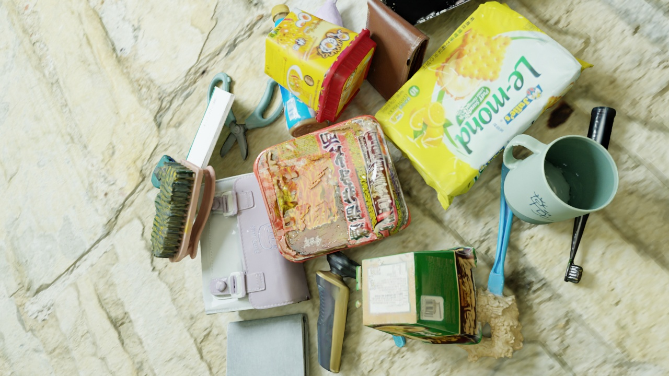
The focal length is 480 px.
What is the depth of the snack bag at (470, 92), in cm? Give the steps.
Endpoints: (545, 33), (412, 165)
True span ≈ 24.3 cm
Apparent span = sqrt((545 - 412)^2 + (165 - 33)^2) = 187 px
Distance = focal length * true span / apparent span = 480 * 24.3 / 187 = 62.4 cm
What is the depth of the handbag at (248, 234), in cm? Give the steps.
Endpoints: (252, 173), (252, 309)
True span ≈ 20.2 cm
Apparent span = 309 - 173 = 136 px
Distance = focal length * true span / apparent span = 480 * 20.2 / 136 = 71.3 cm
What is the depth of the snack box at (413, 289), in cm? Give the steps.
Endpoints: (362, 295), (476, 295)
True span ≈ 13.6 cm
Apparent span = 476 - 362 = 114 px
Distance = focal length * true span / apparent span = 480 * 13.6 / 114 = 57.3 cm
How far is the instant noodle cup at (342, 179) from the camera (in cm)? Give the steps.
Endpoints: (266, 210), (394, 168)
True span ≈ 18.5 cm
Apparent span = sqrt((394 - 266)^2 + (210 - 168)^2) = 135 px
Distance = focal length * true span / apparent span = 480 * 18.5 / 135 = 65.8 cm
